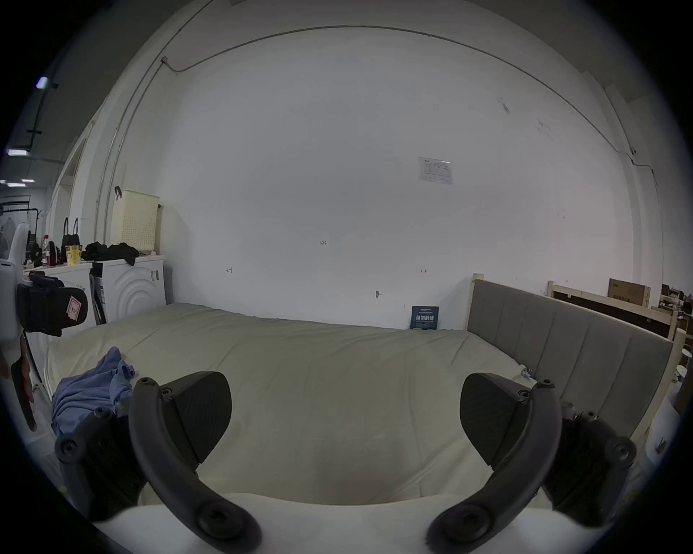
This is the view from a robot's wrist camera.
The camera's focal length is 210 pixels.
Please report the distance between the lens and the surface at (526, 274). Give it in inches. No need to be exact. Its depth is about 44 inches.
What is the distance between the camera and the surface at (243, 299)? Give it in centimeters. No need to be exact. 125 centimeters from the camera.
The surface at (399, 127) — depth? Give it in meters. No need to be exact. That's 1.07 meters.
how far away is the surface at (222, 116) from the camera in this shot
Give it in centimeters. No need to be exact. The depth is 112 centimeters.
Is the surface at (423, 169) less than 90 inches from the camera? Yep
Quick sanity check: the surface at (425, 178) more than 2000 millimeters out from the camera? Nope
